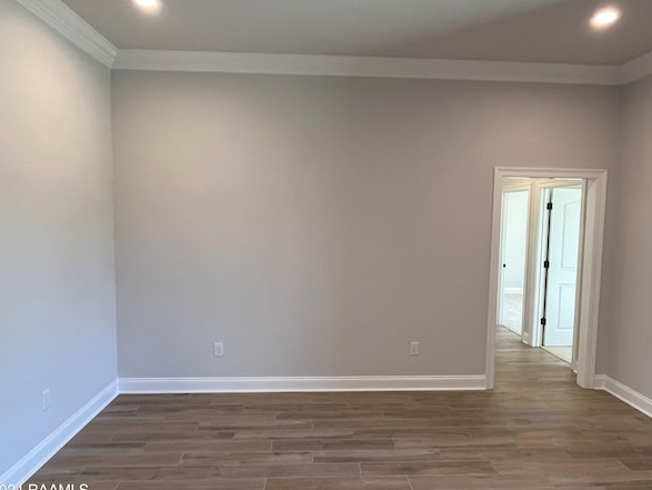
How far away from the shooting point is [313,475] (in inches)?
101

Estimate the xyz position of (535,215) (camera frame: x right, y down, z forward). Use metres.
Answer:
(2.59, -0.37, 5.26)

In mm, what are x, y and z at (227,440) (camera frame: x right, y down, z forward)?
(-678, 1343, 2958)

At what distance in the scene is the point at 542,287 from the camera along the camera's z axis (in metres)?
5.23

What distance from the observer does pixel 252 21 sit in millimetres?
2899

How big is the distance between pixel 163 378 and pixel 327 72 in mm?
2963

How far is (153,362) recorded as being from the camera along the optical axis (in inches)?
147

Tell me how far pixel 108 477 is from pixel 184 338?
1323mm

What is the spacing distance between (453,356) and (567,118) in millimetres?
2314

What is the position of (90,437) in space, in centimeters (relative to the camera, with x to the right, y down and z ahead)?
(-163, 133, 300)

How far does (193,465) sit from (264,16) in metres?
2.88

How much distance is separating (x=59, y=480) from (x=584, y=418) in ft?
12.1

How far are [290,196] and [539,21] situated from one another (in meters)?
2.19

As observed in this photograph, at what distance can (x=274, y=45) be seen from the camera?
3316 mm

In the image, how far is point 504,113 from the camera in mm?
3704

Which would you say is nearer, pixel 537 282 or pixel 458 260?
pixel 458 260

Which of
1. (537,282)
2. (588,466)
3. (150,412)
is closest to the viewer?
(588,466)

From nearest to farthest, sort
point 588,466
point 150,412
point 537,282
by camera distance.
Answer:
point 588,466 → point 150,412 → point 537,282

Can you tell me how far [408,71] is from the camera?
3.62 m

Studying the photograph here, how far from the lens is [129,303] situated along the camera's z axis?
12.1 ft

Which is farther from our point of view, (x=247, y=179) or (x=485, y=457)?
(x=247, y=179)

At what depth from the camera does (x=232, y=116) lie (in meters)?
3.62

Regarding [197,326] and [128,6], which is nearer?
[128,6]
